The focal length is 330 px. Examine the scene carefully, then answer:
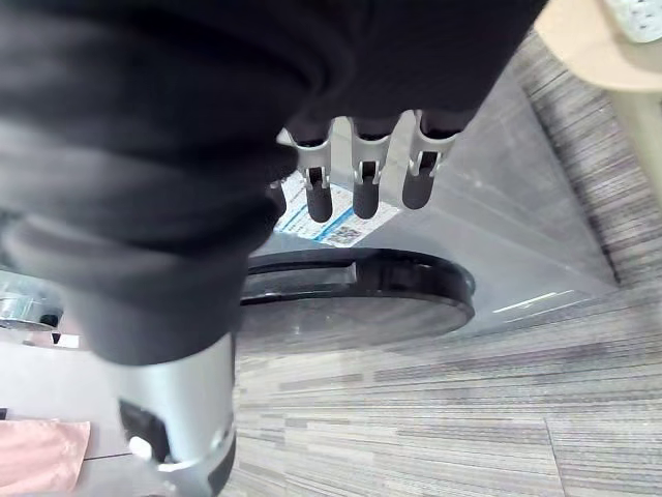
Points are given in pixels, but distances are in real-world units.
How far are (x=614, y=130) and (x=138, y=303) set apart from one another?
66.8 centimetres

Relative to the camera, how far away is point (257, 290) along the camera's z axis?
0.31 m

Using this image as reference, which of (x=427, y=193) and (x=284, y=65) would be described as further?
(x=427, y=193)

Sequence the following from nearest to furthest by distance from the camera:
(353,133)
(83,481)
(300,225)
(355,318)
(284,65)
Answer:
(284,65)
(353,133)
(300,225)
(355,318)
(83,481)

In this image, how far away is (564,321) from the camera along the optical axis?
1.656 feet

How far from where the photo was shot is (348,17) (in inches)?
2.15

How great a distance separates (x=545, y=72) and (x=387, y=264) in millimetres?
525

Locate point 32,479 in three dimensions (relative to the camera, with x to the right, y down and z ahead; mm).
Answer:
(-1180, 899, 1342)

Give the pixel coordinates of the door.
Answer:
(362, 301)

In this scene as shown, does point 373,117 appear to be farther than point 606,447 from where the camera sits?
No

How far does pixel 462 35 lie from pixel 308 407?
3.569 feet

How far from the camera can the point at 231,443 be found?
8.7 cm

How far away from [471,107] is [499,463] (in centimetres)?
66.1

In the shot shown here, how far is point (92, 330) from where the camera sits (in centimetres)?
5.9

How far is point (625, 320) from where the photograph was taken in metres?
0.45

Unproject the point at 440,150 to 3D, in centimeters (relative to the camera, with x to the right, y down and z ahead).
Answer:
(4.6, -4.2, 12.2)

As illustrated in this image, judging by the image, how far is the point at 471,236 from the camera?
309 mm

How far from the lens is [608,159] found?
48.2cm
